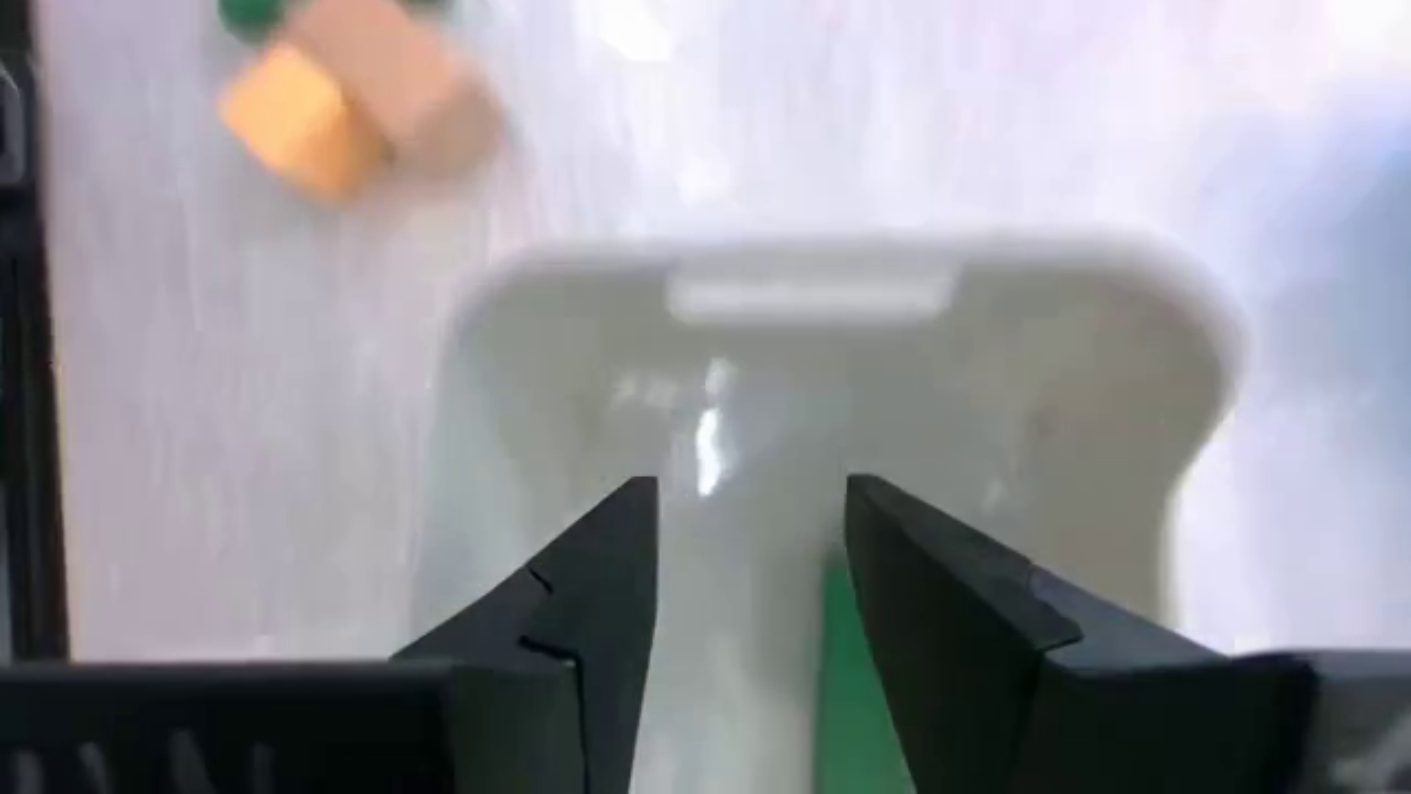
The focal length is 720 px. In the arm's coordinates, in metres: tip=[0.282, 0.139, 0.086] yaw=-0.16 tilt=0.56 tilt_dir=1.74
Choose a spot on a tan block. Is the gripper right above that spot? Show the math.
Tan block: pixel (424, 95)
Going straight down, the gripper lands at: (804, 510)
Offset right in the image ~ -0.102 m
Offset up in the image ~ 0.115 m
Image right, in the arm's axes = (cos(yaw), sin(yaw)) = (cos(-0.16), sin(-0.16)) = (0.987, -0.159)
Image up, in the arm's axes = (-sin(yaw), cos(yaw)) = (0.159, 0.987)
Move = offset right * image right + offset up * image up = -0.102 * (0.987, -0.159) + 0.115 * (0.159, 0.987) = (-0.082, 0.130) m
Goal = tip + move = (0.282, 0.139) + (-0.082, 0.130) = (0.200, 0.269) m
Length of the move = sqrt((-0.082)**2 + 0.130**2) = 0.154 m
Lined up (within 0.02 m)? 0.154 >= 0.02, so no
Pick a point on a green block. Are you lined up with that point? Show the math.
Green block: pixel (860, 746)
Going straight down, the gripper lands at: (804, 510)
Offset right in the image ~ 0.013 m
Offset up in the image ~ -0.057 m
Image right, in the arm's axes = (cos(yaw), sin(yaw)) = (cos(-0.16), sin(-0.16)) = (0.987, -0.159)
Image up, in the arm's axes = (-sin(yaw), cos(yaw)) = (0.159, 0.987)
Move = offset right * image right + offset up * image up = 0.013 * (0.987, -0.159) + (-0.057) * (0.159, 0.987) = (0.004, -0.058) m
Goal = tip + move = (0.282, 0.139) + (0.004, -0.058) = (0.286, 0.081) m
Length of the move = sqrt(0.004**2 + (-0.058)**2) = 0.058 m
Lined up (within 0.02 m)? 0.058 >= 0.02, so no
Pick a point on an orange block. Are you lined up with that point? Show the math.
Orange block: pixel (292, 113)
Going straight down, the gripper lands at: (804, 510)
Offset right in the image ~ -0.141 m
Offset up in the image ~ 0.113 m
Image right, in the arm's axes = (cos(yaw), sin(yaw)) = (cos(-0.16), sin(-0.16)) = (0.987, -0.159)
Image up, in the arm's axes = (-sin(yaw), cos(yaw)) = (0.159, 0.987)
Move = offset right * image right + offset up * image up = -0.141 * (0.987, -0.159) + 0.113 * (0.159, 0.987) = (-0.121, 0.134) m
Goal = tip + move = (0.282, 0.139) + (-0.121, 0.134) = (0.161, 0.273) m
Length of the move = sqrt((-0.121)**2 + 0.134**2) = 0.181 m
Lined up (within 0.02 m)? 0.181 >= 0.02, so no
